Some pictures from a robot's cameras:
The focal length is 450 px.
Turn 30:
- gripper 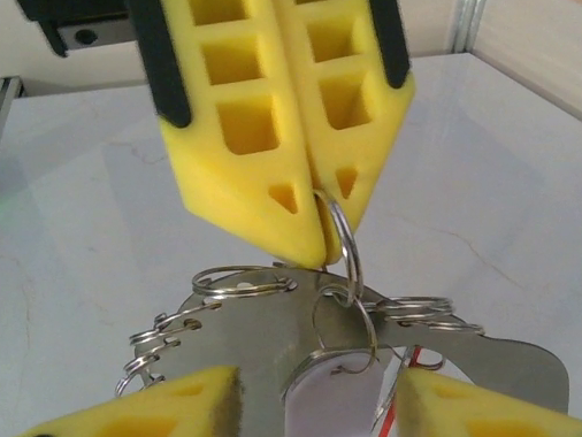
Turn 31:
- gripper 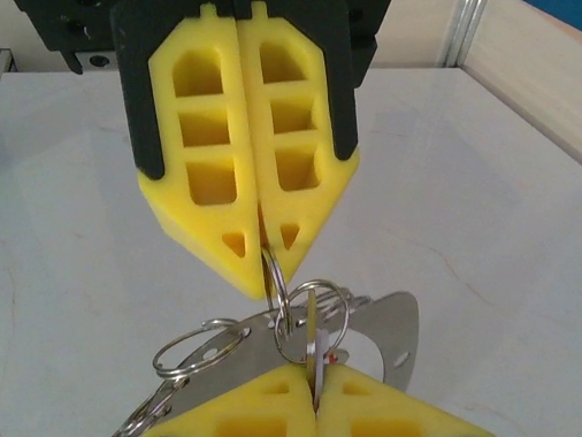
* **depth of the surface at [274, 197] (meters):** 0.104
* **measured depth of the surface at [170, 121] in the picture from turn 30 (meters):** 0.080
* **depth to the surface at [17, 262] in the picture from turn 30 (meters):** 0.374
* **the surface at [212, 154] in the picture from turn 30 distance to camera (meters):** 0.081
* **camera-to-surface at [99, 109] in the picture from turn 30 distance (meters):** 0.582
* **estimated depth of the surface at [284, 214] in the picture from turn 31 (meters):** 0.104
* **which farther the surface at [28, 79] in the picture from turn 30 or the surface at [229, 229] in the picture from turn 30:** surface at [28, 79] in the picture from turn 30
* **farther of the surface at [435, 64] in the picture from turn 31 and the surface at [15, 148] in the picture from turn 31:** surface at [435, 64] in the picture from turn 31
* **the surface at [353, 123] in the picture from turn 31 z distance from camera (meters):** 0.106
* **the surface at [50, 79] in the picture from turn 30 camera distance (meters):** 0.666
